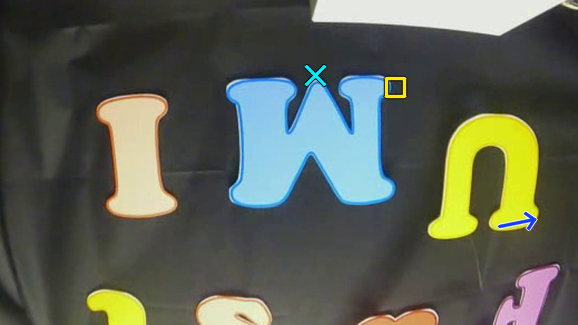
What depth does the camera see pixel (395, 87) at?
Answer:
71.1 centimeters
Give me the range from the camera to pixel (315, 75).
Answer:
70.8 centimeters
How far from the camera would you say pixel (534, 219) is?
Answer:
72.7 centimeters
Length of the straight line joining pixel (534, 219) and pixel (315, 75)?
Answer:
67.8 centimeters
